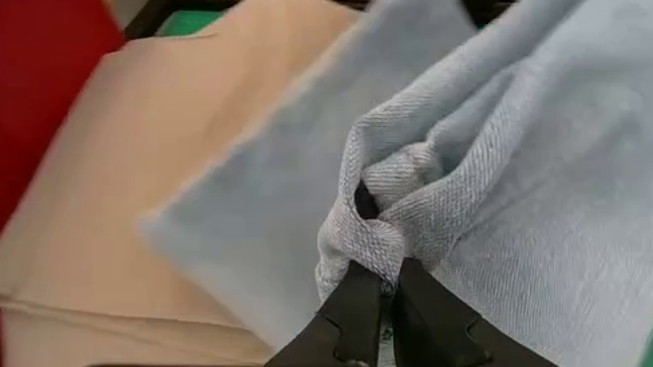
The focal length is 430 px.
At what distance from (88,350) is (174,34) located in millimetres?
449

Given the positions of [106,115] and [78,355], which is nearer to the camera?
[78,355]

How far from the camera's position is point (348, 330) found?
67 mm

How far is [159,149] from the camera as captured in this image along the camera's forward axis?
0.873 ft

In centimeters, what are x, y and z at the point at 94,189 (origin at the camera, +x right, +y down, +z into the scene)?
(-13.6, 0.4, 25.4)

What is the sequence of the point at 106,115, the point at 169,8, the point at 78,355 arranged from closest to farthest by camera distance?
the point at 78,355 < the point at 106,115 < the point at 169,8

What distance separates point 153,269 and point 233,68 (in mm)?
150

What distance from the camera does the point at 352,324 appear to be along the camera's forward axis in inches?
2.71

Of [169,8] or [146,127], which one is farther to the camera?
[169,8]

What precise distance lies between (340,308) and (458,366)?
0.02 metres

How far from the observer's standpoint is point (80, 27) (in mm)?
316

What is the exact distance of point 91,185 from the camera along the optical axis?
0.26m

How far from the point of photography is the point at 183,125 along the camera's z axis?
275 millimetres

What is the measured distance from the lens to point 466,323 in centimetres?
6.9

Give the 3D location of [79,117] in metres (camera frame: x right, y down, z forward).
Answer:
(-0.164, -0.044, 0.291)

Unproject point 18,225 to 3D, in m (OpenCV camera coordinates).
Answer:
(-0.175, 0.024, 0.245)

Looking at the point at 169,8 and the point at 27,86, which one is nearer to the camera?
the point at 27,86

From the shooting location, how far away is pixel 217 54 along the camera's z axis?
31.8cm

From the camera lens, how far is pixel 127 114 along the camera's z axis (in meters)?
0.29

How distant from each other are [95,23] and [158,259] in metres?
0.21

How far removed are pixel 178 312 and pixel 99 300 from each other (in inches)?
1.74

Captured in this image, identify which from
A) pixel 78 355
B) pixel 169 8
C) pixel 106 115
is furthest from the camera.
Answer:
pixel 169 8

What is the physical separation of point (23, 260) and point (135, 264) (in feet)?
0.21
